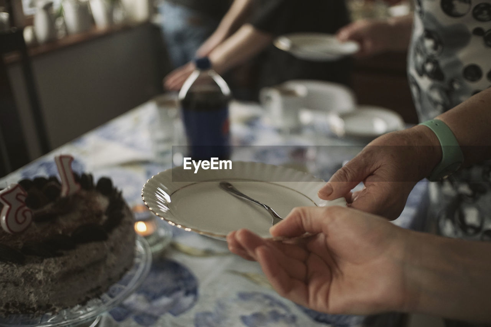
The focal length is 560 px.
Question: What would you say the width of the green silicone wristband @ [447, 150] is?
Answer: 20 mm.

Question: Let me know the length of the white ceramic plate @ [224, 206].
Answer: 192 mm.

